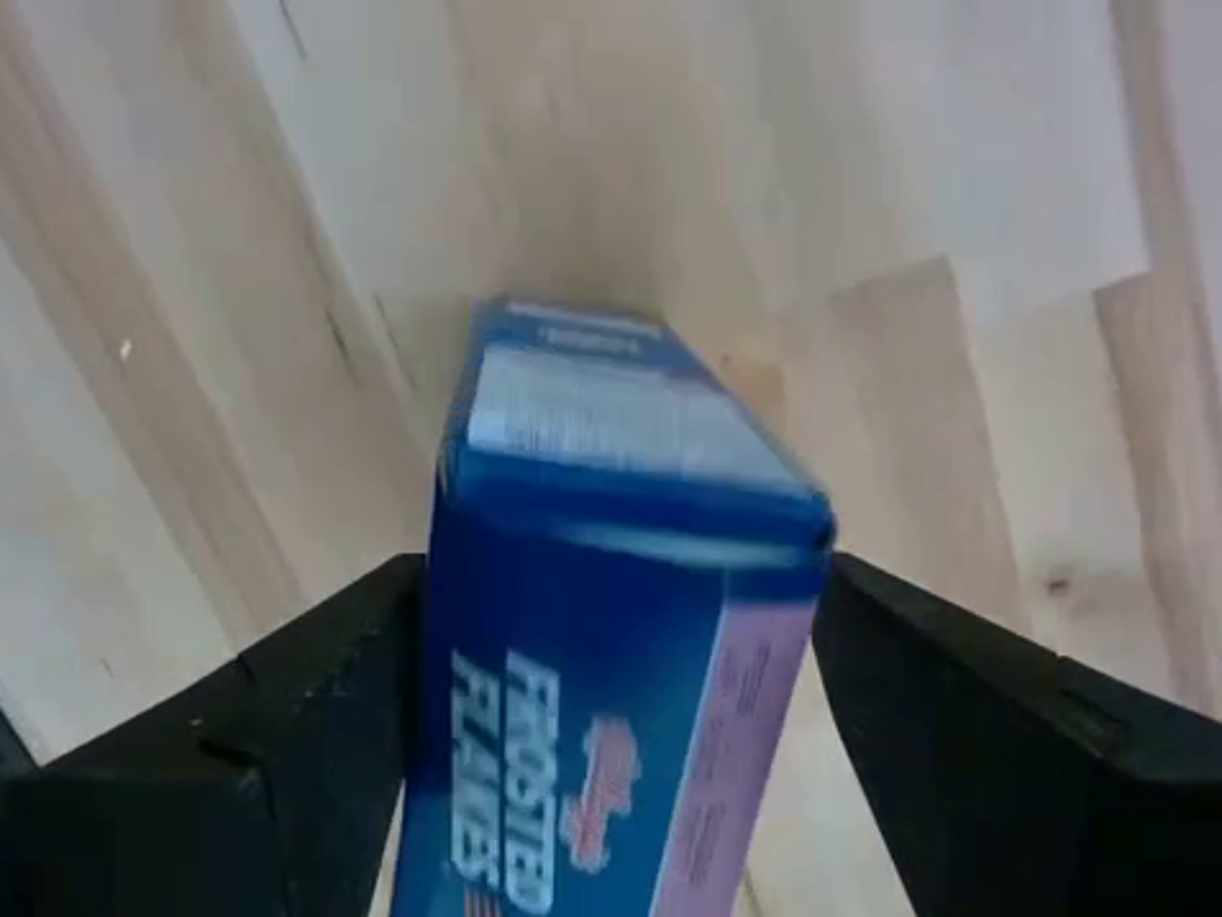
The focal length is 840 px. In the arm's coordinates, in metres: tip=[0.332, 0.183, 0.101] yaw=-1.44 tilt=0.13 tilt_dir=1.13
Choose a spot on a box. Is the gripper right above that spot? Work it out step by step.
Box: pixel (631, 534)
Spot straight below the gripper: (640, 595)
Error right in the image: about -0.001 m
Error up in the image: about 0.018 m
Image right, in the arm's axes = (cos(yaw), sin(yaw)) = (cos(-1.44), sin(-1.44)) = (0.130, -0.991)
Image up, in the arm's axes = (-sin(yaw), cos(yaw)) = (0.991, 0.130)
Move = error right * image right + error up * image up = -0.001 * (0.130, -0.991) + 0.018 * (0.991, 0.130) = (0.018, 0.003) m
Target = tip + move = (0.332, 0.183) + (0.018, 0.003) = (0.350, 0.186) m
Length of the move = sqrt(0.018^2 + 0.003^2) = 0.018 m
Lined up (within 0.02 m)? 0.018 < 0.02, so yes
